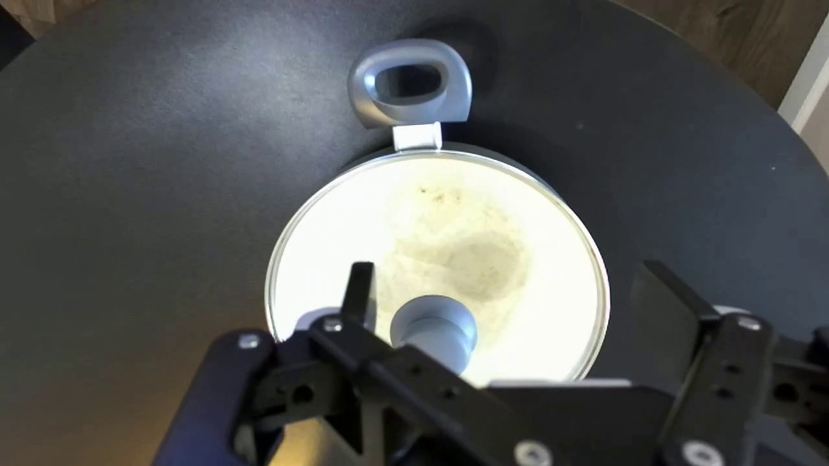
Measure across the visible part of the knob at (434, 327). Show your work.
Physical size ~ 6.1 cm
Edge pixels: (398, 311), (475, 345)
Size in the image = sqrt((475 - 398)**2 + (345 - 311)**2) = 84 px
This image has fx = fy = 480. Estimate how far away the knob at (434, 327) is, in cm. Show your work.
Depth = focal length * physical size / size in the image = 480 * 6.1 / 84 = 34.9 cm
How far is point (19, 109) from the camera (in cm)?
41.2
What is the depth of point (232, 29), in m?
0.378
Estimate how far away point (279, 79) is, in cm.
39.1
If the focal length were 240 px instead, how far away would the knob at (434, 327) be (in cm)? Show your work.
Depth = focal length * physical size / size in the image = 240 * 6.1 / 84 = 17.4 cm
